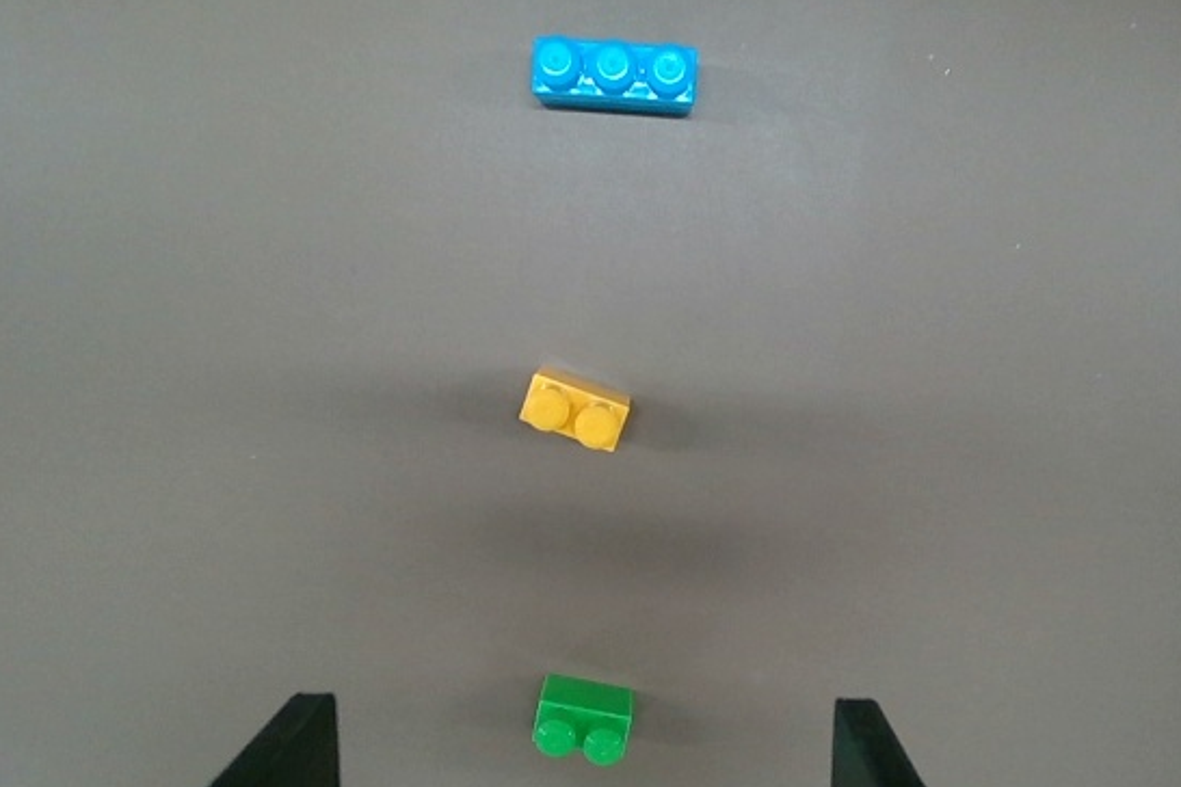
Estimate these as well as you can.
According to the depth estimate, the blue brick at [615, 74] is 18.7 inches from the camera.
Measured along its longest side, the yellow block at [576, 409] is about 2.5 inches.
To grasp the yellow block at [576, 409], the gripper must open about 1.5 inches.
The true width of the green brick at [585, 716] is 1.8 inches.
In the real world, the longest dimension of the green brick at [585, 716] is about 2.6 inches.
